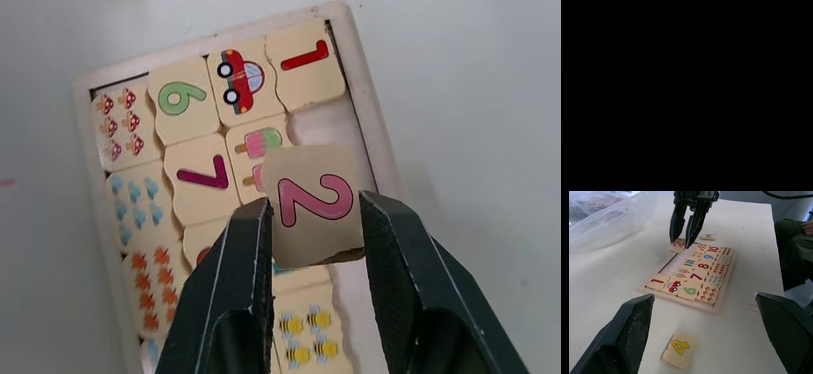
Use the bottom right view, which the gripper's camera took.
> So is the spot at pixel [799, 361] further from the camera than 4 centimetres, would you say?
yes
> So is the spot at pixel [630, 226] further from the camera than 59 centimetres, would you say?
no
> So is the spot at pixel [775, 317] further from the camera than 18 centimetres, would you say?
no
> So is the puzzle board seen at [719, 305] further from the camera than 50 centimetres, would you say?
no
